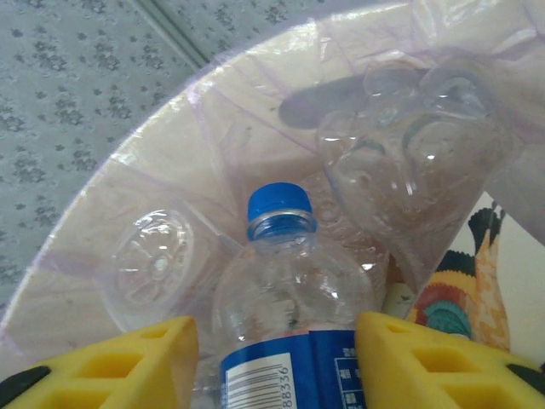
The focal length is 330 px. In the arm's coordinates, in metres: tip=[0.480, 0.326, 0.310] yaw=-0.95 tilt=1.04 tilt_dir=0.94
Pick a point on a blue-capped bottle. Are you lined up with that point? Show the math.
Blue-capped bottle: at (289, 290)
Where the gripper would land, going straight down: (277, 330)
Error right in the picture ~ 0.004 m
Error up in the picture ~ 0.011 m
Picture right, in the arm's axes = (cos(yaw), sin(yaw)) = (cos(-0.95), sin(-0.95)) = (0.582, -0.813)
Picture up, in the arm's axes = (-sin(yaw), cos(yaw)) = (0.813, 0.582)
Move = error right * picture right + error up * picture up = 0.004 * (0.582, -0.813) + 0.011 * (0.813, 0.582) = (0.011, 0.003) m
New position = tip + move = (0.480, 0.326) + (0.011, 0.003) = (0.491, 0.329) m
Distance to move = sqrt(0.011**2 + 0.003**2) = 0.011 m
Lined up (within 0.02 m)? 0.011 < 0.02, so yes
